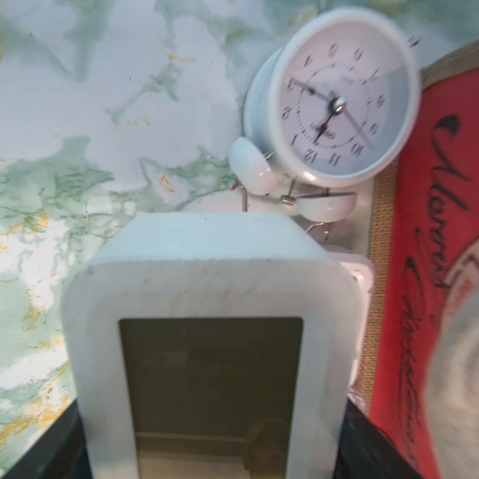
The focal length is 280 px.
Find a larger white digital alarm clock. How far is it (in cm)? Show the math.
Location: (214, 311)
Endpoints: (69, 356), (357, 356)
Span in pixels = 357 - 69 = 288 px
Physical span: about 6.8 cm
Depth = focal length * physical span / span in pixels = 280 * 6.8 / 288 = 6.6 cm
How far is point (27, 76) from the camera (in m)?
0.165
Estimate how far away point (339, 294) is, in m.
0.061
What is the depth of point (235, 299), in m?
0.062
